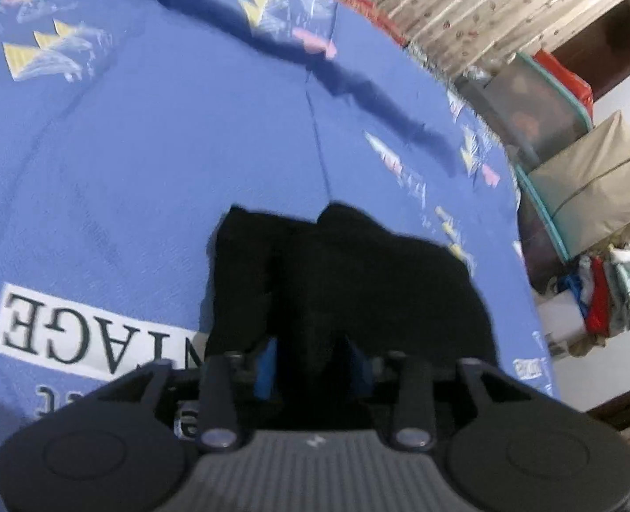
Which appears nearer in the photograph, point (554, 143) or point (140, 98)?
point (140, 98)

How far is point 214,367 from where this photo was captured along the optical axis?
0.280 feet

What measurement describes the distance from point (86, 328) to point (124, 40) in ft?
0.92

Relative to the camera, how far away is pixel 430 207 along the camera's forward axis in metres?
0.49

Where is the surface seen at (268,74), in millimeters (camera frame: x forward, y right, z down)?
(382, -62, -240)

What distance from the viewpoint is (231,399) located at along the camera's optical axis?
7.1cm

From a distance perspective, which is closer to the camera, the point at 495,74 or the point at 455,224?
the point at 455,224

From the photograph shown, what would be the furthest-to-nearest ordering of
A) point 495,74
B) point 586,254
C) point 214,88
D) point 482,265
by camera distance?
point 495,74
point 586,254
point 482,265
point 214,88

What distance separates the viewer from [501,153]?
81.8 centimetres

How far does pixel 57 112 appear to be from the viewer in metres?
0.15

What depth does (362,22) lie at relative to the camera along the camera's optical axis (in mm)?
493

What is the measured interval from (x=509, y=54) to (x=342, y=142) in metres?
1.32

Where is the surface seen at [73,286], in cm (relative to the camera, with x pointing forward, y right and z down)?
(12.3, -11.4, 1.4)

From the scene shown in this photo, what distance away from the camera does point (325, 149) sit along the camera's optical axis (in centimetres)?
36.4

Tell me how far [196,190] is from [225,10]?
330 mm

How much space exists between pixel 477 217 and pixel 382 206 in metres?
0.41

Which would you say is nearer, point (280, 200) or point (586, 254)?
point (280, 200)

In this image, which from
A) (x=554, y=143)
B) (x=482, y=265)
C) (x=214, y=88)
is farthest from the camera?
(x=554, y=143)

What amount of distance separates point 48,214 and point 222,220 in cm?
11.3

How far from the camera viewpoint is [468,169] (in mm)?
698

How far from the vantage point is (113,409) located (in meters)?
0.06

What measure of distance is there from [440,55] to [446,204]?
1053 mm

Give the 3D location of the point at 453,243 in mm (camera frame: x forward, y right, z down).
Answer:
(472, 214, -20)
